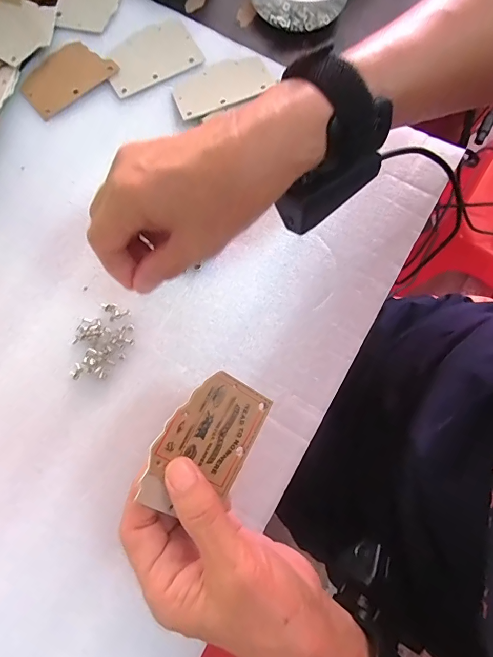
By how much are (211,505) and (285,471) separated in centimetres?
9.3

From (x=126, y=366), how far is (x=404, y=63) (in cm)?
25.3

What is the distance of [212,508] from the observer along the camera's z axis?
0.201m

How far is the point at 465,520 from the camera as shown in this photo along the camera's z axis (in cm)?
23.5

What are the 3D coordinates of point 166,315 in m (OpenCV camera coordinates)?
(-0.062, -0.010, 0.299)

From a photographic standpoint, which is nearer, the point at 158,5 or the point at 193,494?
the point at 193,494

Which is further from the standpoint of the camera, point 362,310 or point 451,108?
point 362,310

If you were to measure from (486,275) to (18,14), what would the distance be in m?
0.715

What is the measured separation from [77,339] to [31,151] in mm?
169

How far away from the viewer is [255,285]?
30.6 cm

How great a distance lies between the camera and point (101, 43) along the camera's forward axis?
0.346 metres

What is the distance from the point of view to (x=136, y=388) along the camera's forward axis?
288mm

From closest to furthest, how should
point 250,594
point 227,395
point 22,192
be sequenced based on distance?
point 250,594 → point 227,395 → point 22,192

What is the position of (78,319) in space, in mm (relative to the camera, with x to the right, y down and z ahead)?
(-129, -7, 297)

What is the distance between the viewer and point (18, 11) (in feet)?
1.159

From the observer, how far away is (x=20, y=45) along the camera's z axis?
1.090 ft

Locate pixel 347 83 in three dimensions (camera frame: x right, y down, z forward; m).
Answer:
(0.048, -0.116, 0.183)

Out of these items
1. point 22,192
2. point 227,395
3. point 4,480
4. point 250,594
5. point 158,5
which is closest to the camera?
point 250,594

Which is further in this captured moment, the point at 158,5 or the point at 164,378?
the point at 158,5

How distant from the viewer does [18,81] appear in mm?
333

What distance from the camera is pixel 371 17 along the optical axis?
0.375 m

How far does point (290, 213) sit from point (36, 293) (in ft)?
0.676

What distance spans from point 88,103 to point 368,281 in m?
0.285
